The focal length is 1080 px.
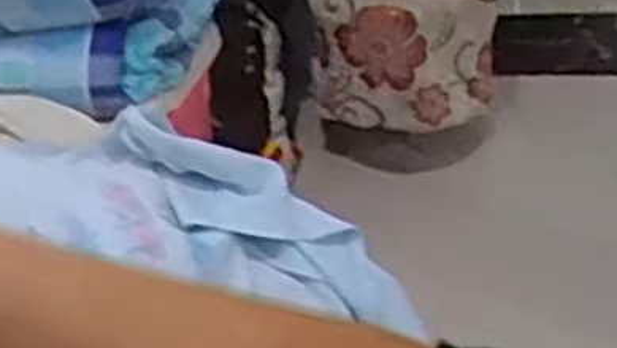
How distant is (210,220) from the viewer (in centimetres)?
80.0

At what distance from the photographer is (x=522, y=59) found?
223.5cm

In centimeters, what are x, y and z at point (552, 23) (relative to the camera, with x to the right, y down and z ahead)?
(53.4, -32.9, 235.4)

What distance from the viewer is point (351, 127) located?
1910mm

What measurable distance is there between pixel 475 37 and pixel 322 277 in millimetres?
1046

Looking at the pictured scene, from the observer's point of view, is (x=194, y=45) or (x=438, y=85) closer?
(x=194, y=45)

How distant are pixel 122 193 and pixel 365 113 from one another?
1106 millimetres

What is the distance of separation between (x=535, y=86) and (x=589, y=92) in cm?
17.1

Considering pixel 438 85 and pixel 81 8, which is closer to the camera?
pixel 81 8

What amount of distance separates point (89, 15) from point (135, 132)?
546 mm

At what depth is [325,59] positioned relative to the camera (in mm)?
1807

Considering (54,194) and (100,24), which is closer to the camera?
(54,194)

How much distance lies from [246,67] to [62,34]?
0.550 meters

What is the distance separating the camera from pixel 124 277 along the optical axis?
0.351 m

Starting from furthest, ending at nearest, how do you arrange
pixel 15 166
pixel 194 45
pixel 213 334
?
pixel 194 45
pixel 15 166
pixel 213 334

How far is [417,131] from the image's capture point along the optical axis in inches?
72.58

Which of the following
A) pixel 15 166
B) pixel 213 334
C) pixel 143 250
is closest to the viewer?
pixel 213 334

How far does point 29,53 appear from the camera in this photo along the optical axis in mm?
1355

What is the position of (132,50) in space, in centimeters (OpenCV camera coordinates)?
(-22.5, -15.8, 137.9)

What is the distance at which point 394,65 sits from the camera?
1.787 m

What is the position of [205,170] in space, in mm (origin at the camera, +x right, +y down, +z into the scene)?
(-81, -2, 841)

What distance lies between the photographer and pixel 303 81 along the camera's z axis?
7.319ft
